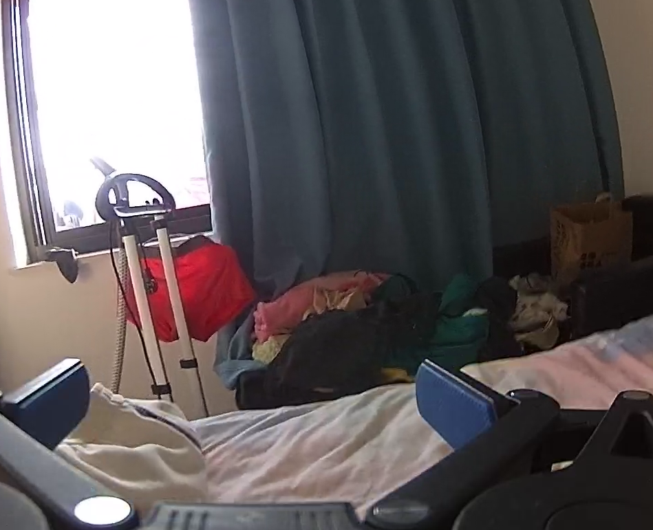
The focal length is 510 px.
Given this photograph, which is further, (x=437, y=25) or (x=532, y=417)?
(x=437, y=25)

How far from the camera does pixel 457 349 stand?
3.885 feet

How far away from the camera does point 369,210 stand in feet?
5.586

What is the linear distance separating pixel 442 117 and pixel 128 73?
1.185 metres

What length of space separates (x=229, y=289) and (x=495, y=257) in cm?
92.3

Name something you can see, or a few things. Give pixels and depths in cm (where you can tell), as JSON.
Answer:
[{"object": "curtain", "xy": [383, 92], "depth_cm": 166.1}, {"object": "white clothes", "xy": [135, 443]}]

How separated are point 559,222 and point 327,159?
2.691 ft

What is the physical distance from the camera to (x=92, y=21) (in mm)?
1741

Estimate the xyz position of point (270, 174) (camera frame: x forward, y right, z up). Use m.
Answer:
(1.635, -0.178, 0.291)

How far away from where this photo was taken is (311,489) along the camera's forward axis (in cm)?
52.9

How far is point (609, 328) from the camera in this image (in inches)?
43.69

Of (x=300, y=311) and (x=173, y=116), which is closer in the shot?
(x=300, y=311)

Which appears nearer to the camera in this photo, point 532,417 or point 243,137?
point 532,417

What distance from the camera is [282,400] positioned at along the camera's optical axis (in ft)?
3.994

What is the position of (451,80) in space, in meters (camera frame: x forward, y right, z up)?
(1.648, 0.441, 0.625)

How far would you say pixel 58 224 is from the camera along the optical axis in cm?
182.1

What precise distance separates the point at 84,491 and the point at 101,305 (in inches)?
72.81

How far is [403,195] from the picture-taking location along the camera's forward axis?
1708mm
